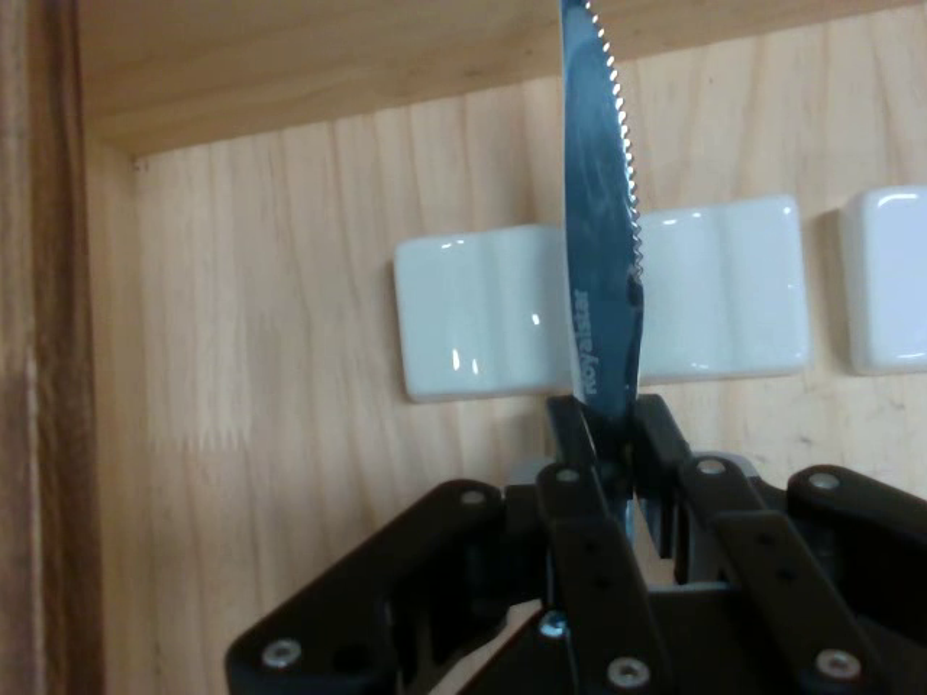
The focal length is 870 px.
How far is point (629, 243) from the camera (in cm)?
18.0
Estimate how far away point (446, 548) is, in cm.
13.2
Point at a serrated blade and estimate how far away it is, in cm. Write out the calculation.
Location: (603, 239)
Edge pixels: (566, 211), (635, 207)
Size in the image = sqrt((635 - 566)^2 + (211 - 207)^2) = 69 px
Physical size ≈ 1.4 cm
Depth = focal length * physical size / size in the image = 870 * 1.4 / 69 = 17.7 cm
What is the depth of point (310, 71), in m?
0.23
